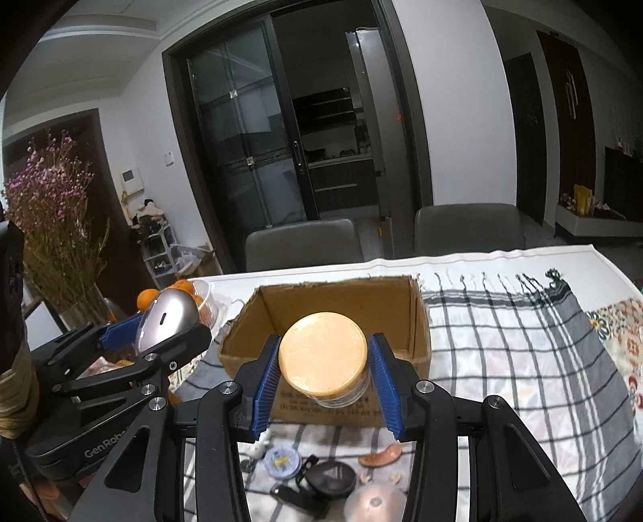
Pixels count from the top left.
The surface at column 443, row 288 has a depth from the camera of 50.3 centimetres.
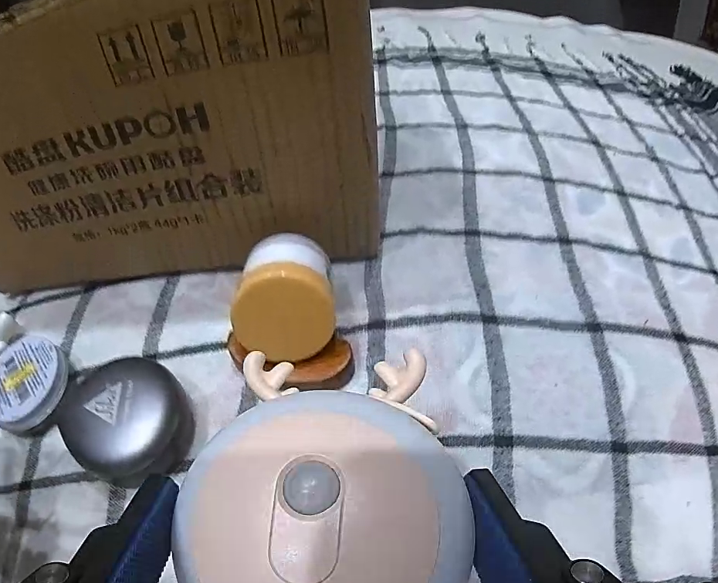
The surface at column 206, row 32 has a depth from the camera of 13.6 centimetres.
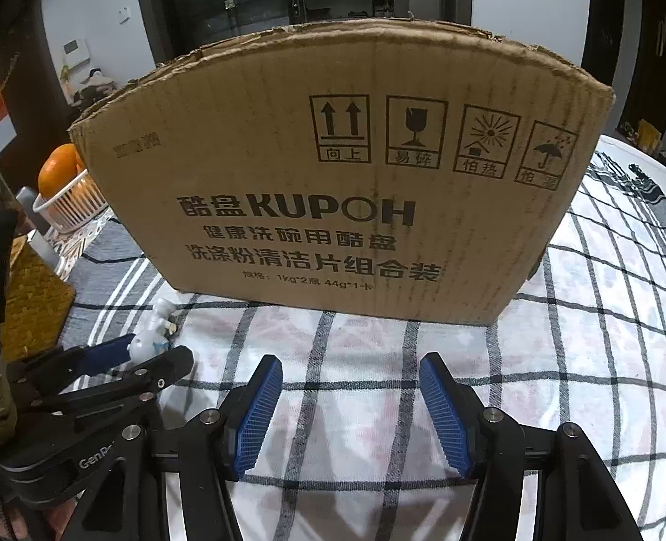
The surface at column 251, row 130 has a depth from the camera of 8.2 centimetres.
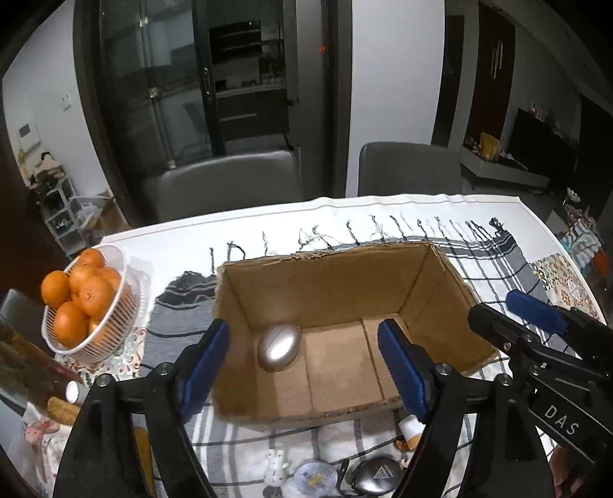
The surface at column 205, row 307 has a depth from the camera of 35.0 centimetres.
